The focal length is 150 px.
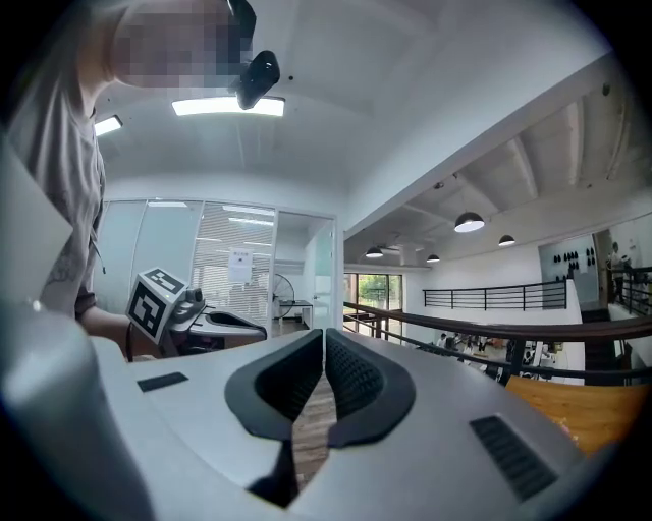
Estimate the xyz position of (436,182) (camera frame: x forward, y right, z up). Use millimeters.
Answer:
(1129, 985, 666)

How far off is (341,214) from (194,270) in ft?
7.858

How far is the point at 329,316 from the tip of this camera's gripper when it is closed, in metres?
2.393

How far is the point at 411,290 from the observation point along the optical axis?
655.2cm

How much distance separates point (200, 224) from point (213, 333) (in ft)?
7.935

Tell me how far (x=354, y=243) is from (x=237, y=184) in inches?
165.94

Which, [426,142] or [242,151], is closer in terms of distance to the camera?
[426,142]

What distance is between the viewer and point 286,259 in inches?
195.96

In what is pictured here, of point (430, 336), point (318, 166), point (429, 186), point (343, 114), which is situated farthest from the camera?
point (430, 336)

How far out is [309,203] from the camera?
2.412 metres

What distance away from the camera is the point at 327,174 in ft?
8.627

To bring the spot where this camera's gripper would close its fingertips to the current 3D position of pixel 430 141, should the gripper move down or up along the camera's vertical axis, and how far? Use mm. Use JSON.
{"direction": "up", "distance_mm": 1017}

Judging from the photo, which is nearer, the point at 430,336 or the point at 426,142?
the point at 426,142

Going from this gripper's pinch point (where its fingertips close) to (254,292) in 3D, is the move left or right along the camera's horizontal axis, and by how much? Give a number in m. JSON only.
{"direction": "left", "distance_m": 0.967}

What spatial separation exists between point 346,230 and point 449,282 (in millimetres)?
5962

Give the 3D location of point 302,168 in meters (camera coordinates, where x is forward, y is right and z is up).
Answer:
(2.501, -0.436, 1.575)

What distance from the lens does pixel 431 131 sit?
0.929 meters

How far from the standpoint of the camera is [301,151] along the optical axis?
2.473 m

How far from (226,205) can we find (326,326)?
8.076 ft

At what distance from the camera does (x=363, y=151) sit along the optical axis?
2.083m

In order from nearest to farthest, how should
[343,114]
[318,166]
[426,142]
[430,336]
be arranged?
[426,142], [343,114], [318,166], [430,336]

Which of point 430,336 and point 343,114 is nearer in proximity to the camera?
point 343,114

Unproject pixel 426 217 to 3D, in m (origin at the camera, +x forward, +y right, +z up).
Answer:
(4.423, 3.244, 1.291)

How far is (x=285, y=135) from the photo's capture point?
2.135m

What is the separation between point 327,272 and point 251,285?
3.991 feet

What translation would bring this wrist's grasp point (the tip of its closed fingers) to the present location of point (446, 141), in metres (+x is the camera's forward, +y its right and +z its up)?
(0.712, 0.912, 0.921)

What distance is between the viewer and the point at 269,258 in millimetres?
2075
